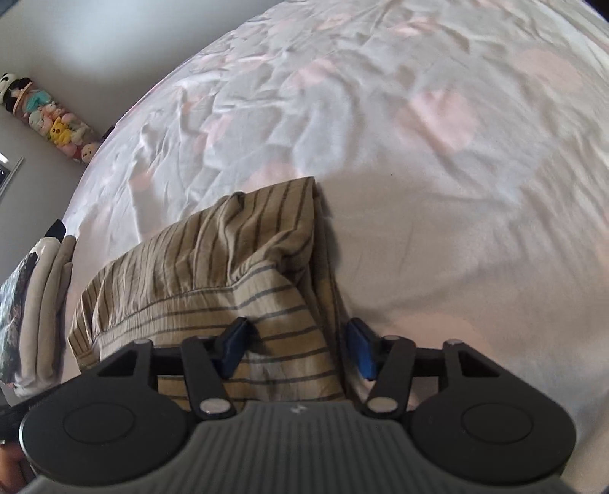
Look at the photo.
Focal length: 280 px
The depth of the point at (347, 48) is 27.7 centimeters.
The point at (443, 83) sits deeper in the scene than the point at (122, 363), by 11.5 centimeters.
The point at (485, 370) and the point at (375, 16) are 44.1 centimeters apart.
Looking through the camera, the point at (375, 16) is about 28.9 centimeters away.
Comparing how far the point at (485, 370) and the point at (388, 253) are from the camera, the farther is the point at (388, 253).
